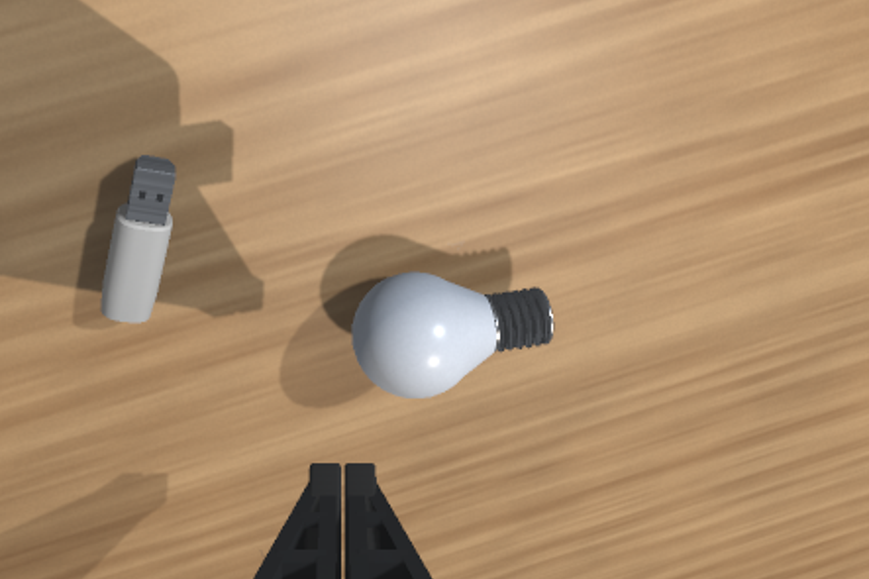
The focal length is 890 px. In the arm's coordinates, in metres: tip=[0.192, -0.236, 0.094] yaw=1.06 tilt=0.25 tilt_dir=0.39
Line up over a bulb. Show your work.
Bulb: at (440, 330)
Spot straight below the gripper: (303, 336)
Offset right in the image ≈ 0.026 m
Offset up in the image ≈ 0.016 m
Image right, in the arm's axes = (cos(yaw), sin(yaw)) = (cos(1.06), sin(1.06)) = (0.489, 0.872)
Image up, in the arm's axes = (-sin(yaw), cos(yaw)) = (-0.872, 0.489)
Move = offset right × image right + offset up × image up = 0.026 × (0.489, 0.872) + 0.016 × (-0.872, 0.489) = (-0.001, 0.030) m
New position = tip + move = (0.192, -0.236) + (-0.001, 0.030) = (0.191, -0.206) m
Distance to move = √((-0.001)² + 0.030²) = 0.030 m
Lined up already (within 0.02 m)? 0.030 ≥ 0.02, so no
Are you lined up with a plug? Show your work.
Plug: at (140, 242)
Spot straight below the gripper: (303, 336)
Offset right in the image ≈ -0.034 m
Offset up in the image ≈ 0.037 m
Image right, in the arm's axes = (cos(yaw), sin(yaw)) = (cos(1.06), sin(1.06)) = (0.489, 0.872)
Image up, in the arm's axes = (-sin(yaw), cos(yaw)) = (-0.872, 0.489)
Move = offset right × image right + offset up × image up = -0.034 × (0.489, 0.872) + 0.037 × (-0.872, 0.489) = (-0.049, -0.012) m
New position = tip + move = (0.192, -0.236) + (-0.049, -0.012) = (0.143, -0.248) m
Distance to move = √((-0.049)² + (-0.012)²) = 0.050 m
Lined up (within 0.02 m)? 0.050 ≥ 0.02, so no
